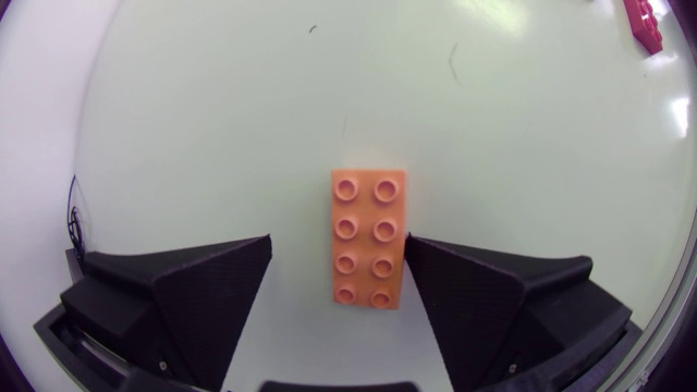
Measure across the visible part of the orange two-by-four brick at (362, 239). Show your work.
True size ≈ 3.1 cm
Edges: (331, 239), (405, 239)
Apparent size = 405 − 331 = 74 px
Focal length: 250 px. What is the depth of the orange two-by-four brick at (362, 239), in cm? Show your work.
Depth = focal length × true size / apparent size = 250 × 3.1 / 74 = 10.5 cm
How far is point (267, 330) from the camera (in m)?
0.143
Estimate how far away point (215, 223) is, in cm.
14.9
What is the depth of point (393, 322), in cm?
11.6
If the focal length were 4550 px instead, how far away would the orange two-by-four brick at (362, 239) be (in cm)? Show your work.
Depth = focal length × true size / apparent size = 4550 × 3.1 / 74 = 190.6 cm
